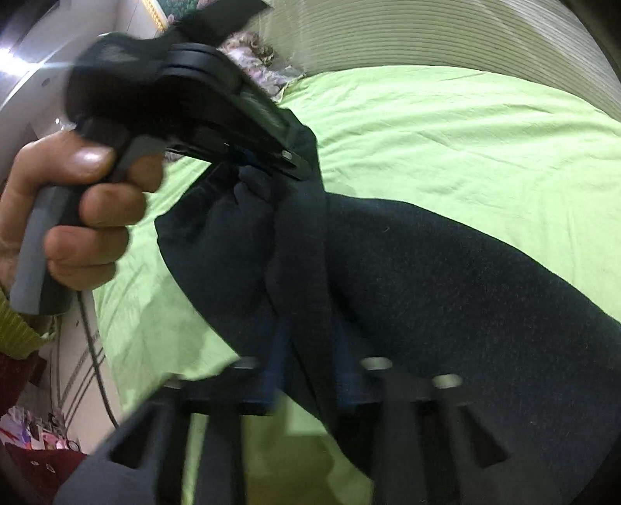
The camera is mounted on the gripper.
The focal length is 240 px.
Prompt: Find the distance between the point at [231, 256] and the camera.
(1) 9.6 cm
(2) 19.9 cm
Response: (2)

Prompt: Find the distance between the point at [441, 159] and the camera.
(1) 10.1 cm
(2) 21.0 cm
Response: (2)

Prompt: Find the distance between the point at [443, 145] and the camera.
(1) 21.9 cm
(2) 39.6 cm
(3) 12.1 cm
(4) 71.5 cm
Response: (1)

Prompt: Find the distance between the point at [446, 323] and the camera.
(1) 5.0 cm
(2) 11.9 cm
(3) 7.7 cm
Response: (2)

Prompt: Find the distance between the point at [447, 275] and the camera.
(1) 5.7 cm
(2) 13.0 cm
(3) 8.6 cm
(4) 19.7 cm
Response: (2)

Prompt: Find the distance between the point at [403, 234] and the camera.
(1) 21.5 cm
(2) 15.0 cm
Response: (2)

